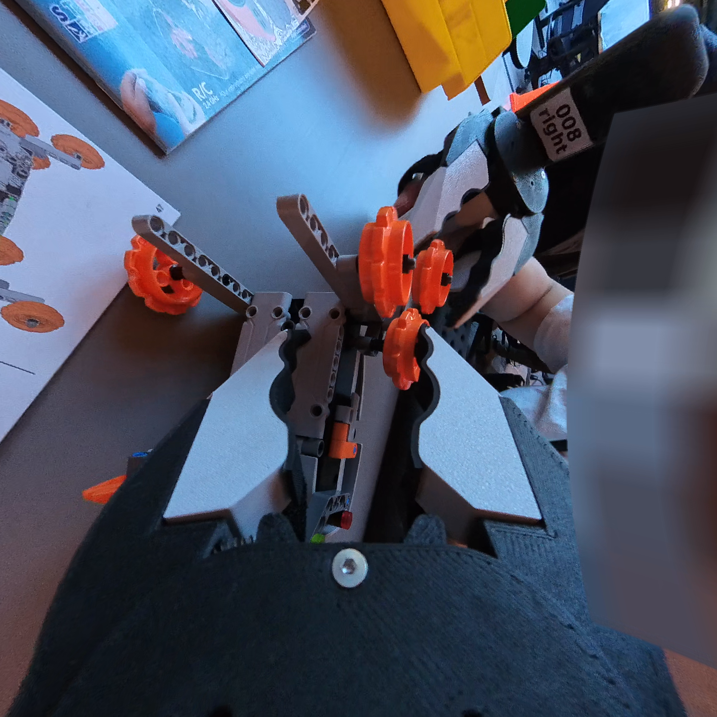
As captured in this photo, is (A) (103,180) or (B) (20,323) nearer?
(B) (20,323)

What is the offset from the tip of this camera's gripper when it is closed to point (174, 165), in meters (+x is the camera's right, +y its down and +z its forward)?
(-0.100, -0.091, 0.012)

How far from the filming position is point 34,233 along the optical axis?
4.85 inches

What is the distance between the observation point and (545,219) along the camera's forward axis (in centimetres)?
78.3

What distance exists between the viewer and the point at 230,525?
0.207 feet

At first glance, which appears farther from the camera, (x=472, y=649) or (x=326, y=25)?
(x=326, y=25)

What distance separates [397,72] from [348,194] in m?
0.189

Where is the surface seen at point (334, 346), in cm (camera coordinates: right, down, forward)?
(-1.2, -0.6, 14.3)

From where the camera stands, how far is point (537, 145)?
8.77 inches

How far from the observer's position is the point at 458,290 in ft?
0.690

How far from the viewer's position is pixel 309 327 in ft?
0.494

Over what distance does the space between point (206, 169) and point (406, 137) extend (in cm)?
25.8

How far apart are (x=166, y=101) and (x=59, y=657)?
220 millimetres

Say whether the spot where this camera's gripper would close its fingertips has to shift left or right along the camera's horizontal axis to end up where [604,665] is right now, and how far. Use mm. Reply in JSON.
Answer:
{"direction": "right", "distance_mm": 34}

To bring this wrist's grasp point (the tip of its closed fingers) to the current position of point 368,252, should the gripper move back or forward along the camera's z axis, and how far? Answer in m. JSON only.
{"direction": "back", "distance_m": 0.042}

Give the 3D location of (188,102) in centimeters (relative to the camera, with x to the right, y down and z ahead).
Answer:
(-9.4, -14.2, 16.7)

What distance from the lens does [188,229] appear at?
0.169 m

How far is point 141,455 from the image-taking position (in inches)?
4.97

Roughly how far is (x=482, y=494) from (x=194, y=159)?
215 millimetres

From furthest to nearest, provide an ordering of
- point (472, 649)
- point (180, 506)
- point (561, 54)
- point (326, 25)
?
point (561, 54), point (326, 25), point (180, 506), point (472, 649)

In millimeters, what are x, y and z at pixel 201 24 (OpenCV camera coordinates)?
(-92, -194, 175)

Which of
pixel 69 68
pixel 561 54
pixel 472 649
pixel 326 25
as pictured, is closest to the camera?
pixel 472 649

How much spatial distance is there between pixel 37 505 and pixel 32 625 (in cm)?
4.6

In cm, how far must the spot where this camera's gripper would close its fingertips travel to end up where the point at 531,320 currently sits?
37.5

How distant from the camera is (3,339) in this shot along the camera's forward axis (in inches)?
4.54

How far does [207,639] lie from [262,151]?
24.7cm

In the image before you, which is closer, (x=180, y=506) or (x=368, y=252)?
(x=180, y=506)
